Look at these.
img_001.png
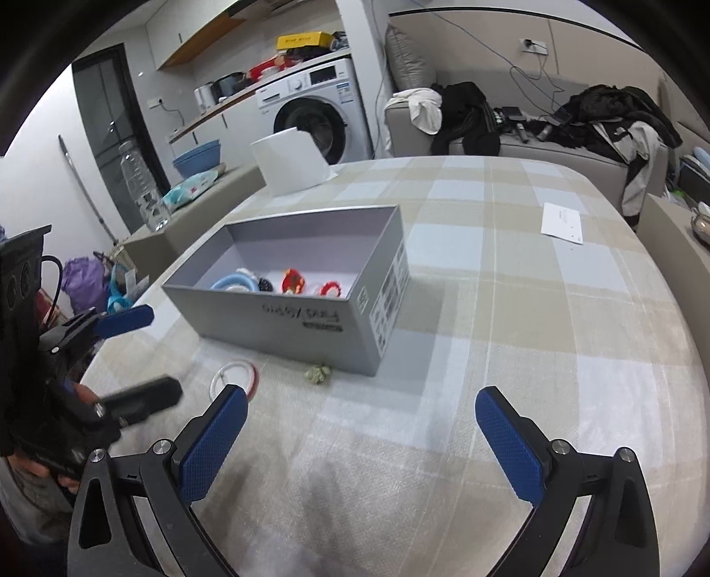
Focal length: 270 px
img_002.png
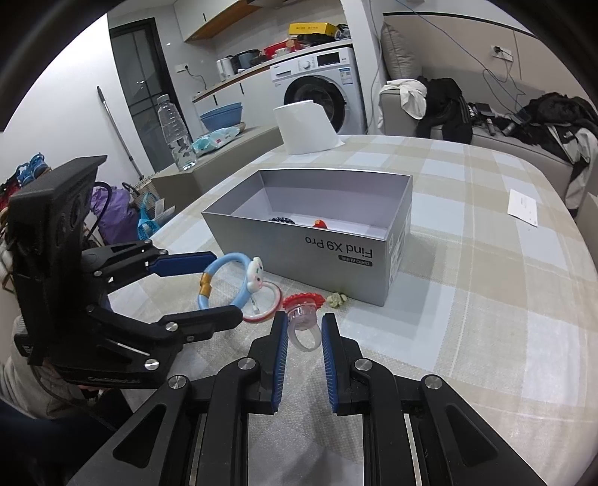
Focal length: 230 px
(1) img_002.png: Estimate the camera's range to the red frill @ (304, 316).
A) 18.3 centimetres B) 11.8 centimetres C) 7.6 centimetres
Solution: B)
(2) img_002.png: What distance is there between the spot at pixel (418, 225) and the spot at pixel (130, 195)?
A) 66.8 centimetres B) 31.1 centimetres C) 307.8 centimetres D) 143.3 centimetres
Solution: D)
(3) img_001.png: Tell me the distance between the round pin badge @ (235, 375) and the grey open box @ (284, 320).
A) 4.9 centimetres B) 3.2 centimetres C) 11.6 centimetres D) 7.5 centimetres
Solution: D)
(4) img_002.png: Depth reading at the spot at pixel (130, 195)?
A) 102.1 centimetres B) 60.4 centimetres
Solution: A)
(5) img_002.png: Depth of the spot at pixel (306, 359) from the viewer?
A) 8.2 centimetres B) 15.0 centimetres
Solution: B)
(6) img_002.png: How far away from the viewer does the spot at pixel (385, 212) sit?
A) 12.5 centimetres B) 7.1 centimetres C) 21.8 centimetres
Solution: C)
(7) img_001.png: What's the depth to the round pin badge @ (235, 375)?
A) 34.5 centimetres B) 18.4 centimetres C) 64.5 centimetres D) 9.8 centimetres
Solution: B)
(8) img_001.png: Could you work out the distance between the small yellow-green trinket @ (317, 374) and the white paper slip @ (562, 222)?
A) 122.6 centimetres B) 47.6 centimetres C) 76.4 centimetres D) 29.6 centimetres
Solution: D)
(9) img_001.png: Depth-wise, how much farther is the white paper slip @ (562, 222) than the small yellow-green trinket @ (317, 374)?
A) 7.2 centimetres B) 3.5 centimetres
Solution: A)
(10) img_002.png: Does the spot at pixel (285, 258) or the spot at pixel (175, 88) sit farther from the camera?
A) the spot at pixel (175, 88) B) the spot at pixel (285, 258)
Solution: A)
